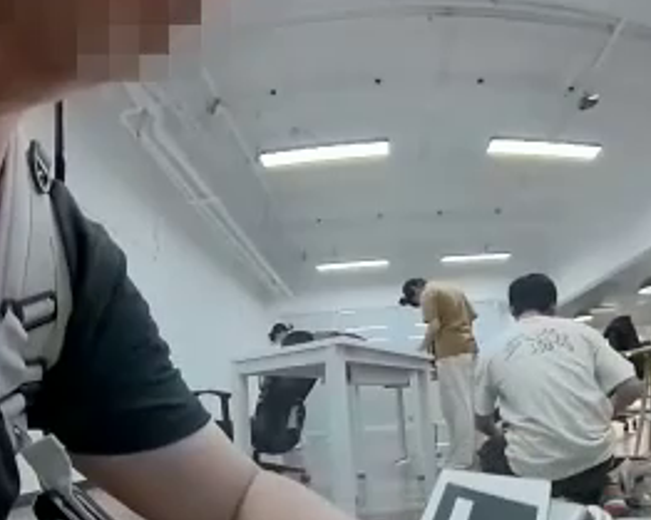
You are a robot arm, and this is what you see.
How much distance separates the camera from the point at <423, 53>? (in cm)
around 339.6 centimetres
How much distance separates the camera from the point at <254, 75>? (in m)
around 3.689 metres
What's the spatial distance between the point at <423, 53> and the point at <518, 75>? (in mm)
around 998 millimetres
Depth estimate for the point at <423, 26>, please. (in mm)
around 3093 millimetres
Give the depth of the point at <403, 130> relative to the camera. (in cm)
around 444.8 centimetres
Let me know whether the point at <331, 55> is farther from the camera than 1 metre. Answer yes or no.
yes
